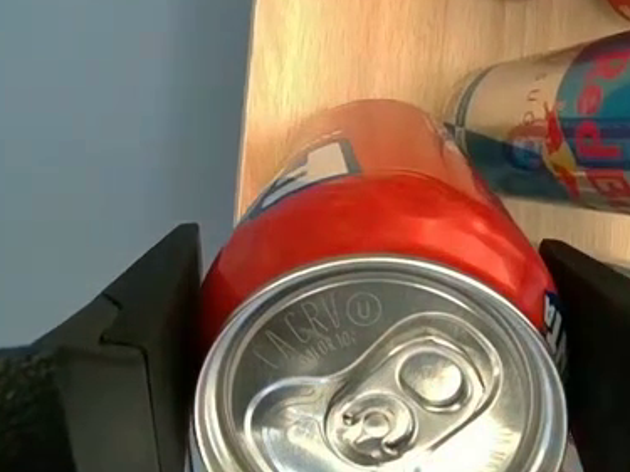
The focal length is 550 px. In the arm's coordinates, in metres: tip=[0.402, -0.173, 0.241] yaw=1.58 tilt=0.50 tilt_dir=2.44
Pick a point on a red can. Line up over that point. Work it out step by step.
Red can: pixel (382, 323)
Where the gripper would land: (223, 211)
Offset right in the picture ~ -0.021 m, after correcting for the viewing angle (in raw pixels, the point is right of the landing spot)
Offset up in the picture ~ 0.001 m
Picture right, in the arm's axes = (cos(yaw), sin(yaw)) = (cos(1.58), sin(1.58)) = (-0.009, 1.000)
Picture up, in the arm's axes = (-sin(yaw), cos(yaw)) = (-1.000, -0.009)
Move = offset right * picture right + offset up * picture up = -0.021 * (-0.009, 1.000) + 0.001 * (-1.000, -0.009) = (-0.001, -0.021) m
Target = tip + move = (0.402, -0.173) + (-0.001, -0.021) = (0.401, -0.194) m
Distance to move = sqrt((-0.001)**2 + (-0.021)**2) = 0.021 m
Lined up before moving (within 0.02 m)? 0.021 >= 0.02, so no
